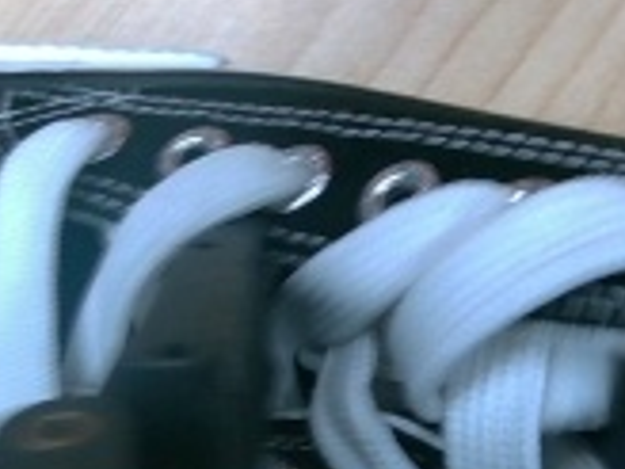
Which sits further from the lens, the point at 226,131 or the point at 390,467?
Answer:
point at 226,131
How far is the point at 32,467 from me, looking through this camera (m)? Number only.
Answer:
0.072
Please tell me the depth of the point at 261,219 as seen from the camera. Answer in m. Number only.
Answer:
0.126
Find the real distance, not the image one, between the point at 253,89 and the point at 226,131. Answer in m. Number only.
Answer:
0.010
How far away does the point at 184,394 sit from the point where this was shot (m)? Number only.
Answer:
0.080
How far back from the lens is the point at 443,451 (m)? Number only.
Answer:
0.102
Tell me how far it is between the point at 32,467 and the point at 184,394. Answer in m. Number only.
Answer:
0.015
